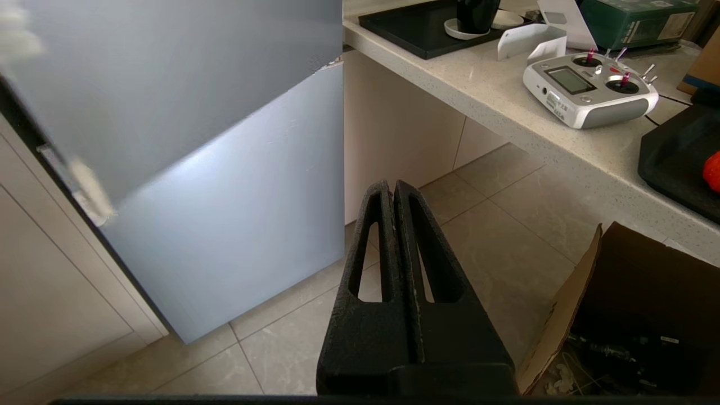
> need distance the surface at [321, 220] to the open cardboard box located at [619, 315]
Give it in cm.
About 103.2 centimetres.
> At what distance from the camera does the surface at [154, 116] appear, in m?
About 0.687 metres.
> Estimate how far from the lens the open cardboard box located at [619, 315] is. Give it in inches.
About 47.2 inches.
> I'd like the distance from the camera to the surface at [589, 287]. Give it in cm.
About 119.5 centimetres.
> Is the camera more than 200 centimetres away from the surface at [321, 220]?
No.
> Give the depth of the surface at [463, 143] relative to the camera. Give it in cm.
About 158.3 centimetres.
